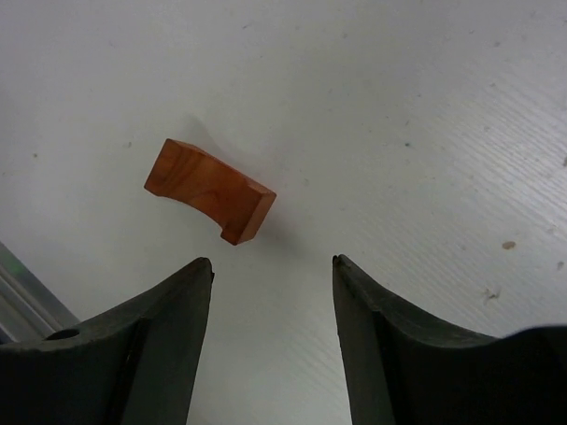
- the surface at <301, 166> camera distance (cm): 20.2
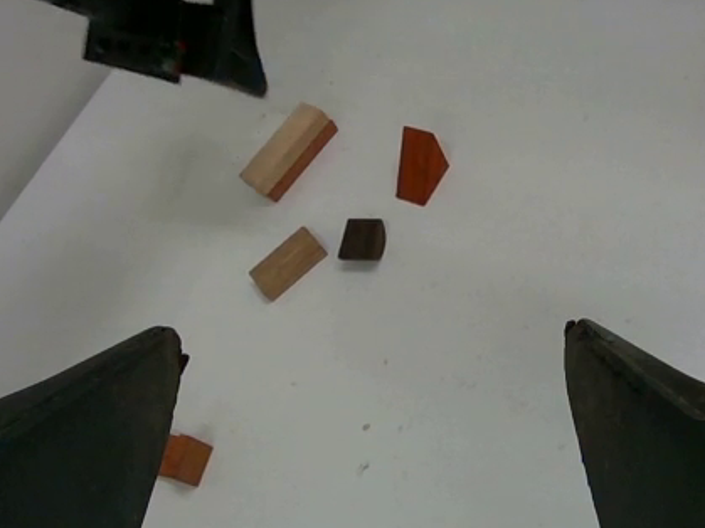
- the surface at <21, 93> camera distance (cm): 77.1
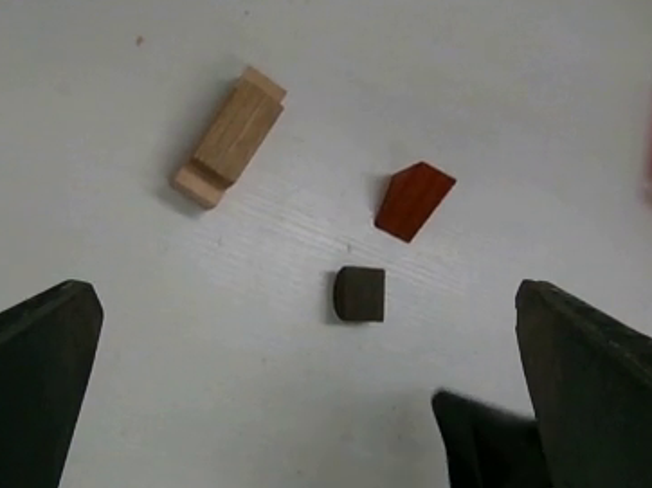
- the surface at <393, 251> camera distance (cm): 49.1
